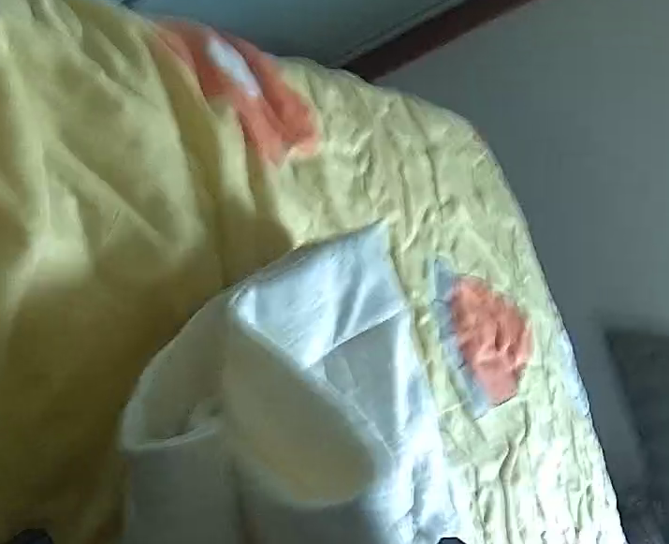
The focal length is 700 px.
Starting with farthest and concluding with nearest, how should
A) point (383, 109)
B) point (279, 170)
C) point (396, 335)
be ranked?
point (383, 109) > point (279, 170) > point (396, 335)

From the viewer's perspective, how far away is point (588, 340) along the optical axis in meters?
1.479

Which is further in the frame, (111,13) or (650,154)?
(650,154)

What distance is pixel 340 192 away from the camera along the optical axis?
0.337 metres

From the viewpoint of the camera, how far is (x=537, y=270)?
75.6 cm

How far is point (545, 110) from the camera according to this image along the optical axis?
147.7 cm

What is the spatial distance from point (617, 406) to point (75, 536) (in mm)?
1508

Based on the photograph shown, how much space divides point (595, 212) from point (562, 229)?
85 mm

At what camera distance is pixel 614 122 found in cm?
141.9

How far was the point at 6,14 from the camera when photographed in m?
0.189

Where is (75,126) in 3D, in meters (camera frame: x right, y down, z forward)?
(-0.074, -0.044, 0.191)

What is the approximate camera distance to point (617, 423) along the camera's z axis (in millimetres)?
1458

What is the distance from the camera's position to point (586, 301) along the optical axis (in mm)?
1478

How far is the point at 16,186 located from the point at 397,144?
1.053ft

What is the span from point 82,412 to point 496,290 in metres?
0.442

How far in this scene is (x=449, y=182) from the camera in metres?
0.540

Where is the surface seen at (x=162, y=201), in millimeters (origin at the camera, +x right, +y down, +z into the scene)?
(-53, -22, 212)

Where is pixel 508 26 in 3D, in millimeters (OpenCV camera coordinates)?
(398, -560, 1482)

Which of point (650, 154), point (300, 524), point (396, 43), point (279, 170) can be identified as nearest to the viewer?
point (300, 524)

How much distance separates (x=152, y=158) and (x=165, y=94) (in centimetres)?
3.7

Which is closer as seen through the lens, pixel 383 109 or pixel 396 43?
pixel 383 109

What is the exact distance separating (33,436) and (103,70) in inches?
4.97
